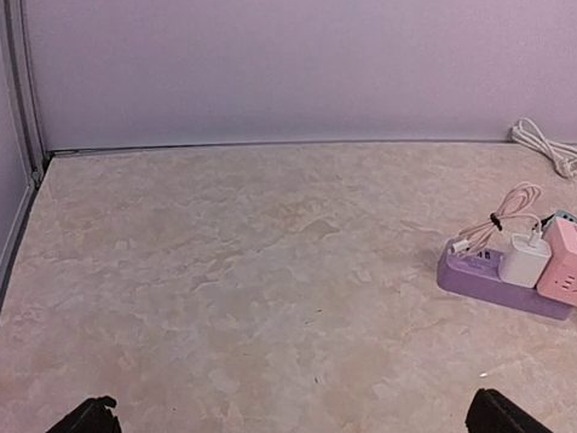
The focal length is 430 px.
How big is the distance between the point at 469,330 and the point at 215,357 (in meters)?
0.235

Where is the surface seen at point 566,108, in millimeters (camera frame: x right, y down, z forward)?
(596, -230, 763)

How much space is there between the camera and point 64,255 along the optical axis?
0.395 m

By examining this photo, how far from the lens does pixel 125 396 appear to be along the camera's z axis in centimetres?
28.9

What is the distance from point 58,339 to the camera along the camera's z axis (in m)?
0.317

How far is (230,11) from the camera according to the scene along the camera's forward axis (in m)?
0.513

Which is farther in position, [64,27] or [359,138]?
[359,138]

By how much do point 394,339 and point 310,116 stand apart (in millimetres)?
389

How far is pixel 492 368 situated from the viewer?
0.338 metres

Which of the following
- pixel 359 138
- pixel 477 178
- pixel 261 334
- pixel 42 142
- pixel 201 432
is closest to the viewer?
pixel 201 432

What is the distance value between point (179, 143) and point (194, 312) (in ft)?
1.089

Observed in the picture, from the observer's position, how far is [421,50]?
0.613 m

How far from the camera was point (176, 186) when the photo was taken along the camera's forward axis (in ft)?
1.663

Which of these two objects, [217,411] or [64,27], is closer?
[217,411]

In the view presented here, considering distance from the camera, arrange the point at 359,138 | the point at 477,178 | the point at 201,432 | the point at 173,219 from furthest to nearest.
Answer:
the point at 359,138
the point at 477,178
the point at 173,219
the point at 201,432

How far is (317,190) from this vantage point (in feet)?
1.746

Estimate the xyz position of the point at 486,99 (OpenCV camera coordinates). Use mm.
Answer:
(361, -211, 703)

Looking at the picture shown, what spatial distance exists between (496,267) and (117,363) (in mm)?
366

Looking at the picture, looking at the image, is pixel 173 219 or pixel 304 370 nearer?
pixel 304 370

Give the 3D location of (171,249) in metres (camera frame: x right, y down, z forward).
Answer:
(-0.118, 0.034, 0.421)

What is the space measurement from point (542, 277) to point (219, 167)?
1.333 ft

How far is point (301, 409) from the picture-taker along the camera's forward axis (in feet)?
0.980

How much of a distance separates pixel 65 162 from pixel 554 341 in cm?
62.9
